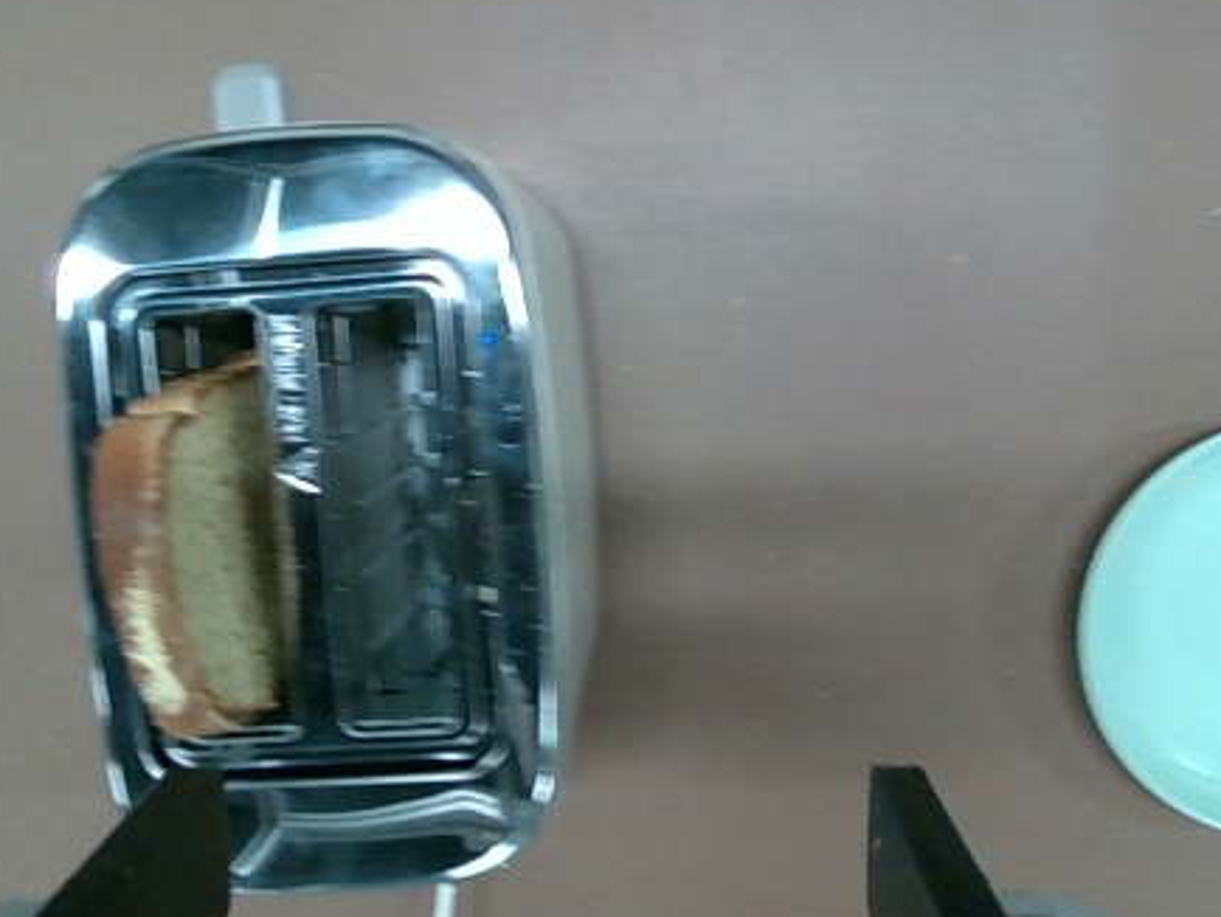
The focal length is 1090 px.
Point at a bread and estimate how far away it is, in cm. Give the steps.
Pixel: (189, 504)
Opposite edges: (165, 386), (226, 730)
Size in pixels = √((226 − 165)² + (730 − 386)²) = 349 px
Physical size ≈ 10.3 cm
Depth = focal length × physical size / size in pixels = 1090 × 10.3 / 349 = 32.2 cm
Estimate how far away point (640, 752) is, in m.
0.533
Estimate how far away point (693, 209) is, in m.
0.511
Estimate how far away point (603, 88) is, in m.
0.508
